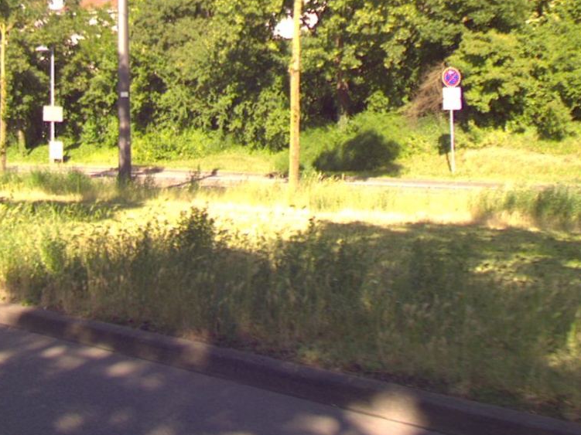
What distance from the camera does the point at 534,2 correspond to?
28.0m

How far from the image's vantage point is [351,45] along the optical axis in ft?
99.8

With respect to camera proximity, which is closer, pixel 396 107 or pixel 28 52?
pixel 396 107

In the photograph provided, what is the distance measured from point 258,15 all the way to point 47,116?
49.5 feet

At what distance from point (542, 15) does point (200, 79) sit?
1518 centimetres

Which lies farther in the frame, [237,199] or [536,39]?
[536,39]

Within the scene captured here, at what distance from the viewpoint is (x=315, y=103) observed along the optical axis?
120 ft

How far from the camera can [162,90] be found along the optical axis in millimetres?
40093

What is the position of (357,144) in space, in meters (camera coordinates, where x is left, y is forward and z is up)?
(-2.41, 28.98, 2.64)

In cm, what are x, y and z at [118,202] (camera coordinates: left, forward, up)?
(392, 1732, 32)

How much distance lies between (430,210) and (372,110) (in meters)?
17.6

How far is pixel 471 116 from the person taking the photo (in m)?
27.8

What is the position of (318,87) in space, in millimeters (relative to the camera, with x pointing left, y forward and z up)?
(-1233, 35680, 5799)

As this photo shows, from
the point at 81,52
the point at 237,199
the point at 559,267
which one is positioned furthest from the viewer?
the point at 81,52

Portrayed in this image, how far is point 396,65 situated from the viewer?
91.1 feet

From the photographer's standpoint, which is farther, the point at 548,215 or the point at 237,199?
the point at 237,199

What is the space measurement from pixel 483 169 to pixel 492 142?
1.66 meters

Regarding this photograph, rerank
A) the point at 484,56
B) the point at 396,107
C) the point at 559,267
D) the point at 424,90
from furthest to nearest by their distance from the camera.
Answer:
the point at 396,107
the point at 424,90
the point at 484,56
the point at 559,267

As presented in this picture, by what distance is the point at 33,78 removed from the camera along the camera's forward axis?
130 feet

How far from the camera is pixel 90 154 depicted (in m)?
40.9

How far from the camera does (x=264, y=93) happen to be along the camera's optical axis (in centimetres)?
3383

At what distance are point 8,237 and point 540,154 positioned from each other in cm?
2081

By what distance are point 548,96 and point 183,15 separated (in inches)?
940
